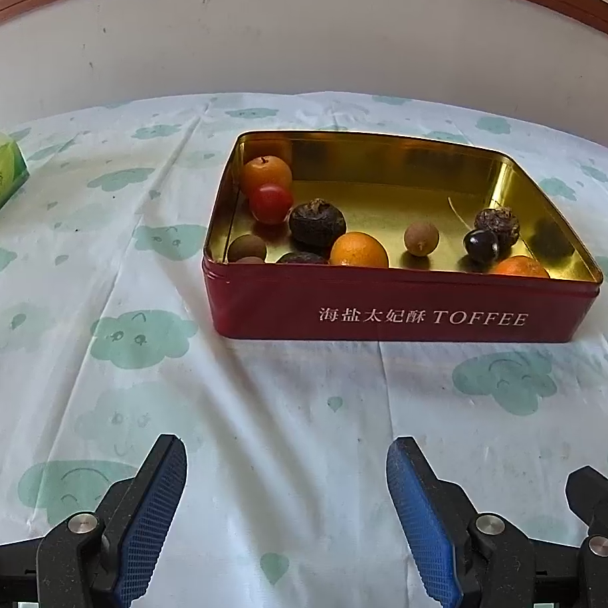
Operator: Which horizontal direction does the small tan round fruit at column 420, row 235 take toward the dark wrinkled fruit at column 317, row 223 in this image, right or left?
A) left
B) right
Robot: A
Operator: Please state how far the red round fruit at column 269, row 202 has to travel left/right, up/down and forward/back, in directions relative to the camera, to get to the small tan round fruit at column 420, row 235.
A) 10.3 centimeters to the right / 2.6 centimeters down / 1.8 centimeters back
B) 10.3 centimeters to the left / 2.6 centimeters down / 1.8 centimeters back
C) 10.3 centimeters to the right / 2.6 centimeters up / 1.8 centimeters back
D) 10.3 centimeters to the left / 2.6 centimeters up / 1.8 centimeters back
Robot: A
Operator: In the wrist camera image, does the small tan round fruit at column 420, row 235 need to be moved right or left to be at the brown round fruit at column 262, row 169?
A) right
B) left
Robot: B
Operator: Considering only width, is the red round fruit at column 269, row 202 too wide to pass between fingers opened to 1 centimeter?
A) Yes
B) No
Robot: A
